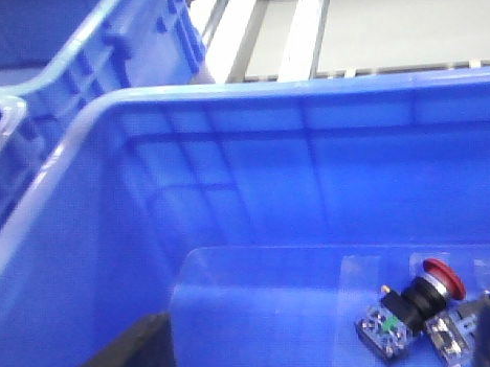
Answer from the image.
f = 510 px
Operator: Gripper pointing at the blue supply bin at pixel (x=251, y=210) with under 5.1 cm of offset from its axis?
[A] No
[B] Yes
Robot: A
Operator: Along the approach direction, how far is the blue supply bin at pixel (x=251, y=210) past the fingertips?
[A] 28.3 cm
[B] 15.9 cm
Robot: A
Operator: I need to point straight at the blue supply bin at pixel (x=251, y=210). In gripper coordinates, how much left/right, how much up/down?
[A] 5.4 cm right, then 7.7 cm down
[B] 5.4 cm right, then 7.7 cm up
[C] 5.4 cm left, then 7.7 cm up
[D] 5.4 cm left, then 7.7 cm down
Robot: D
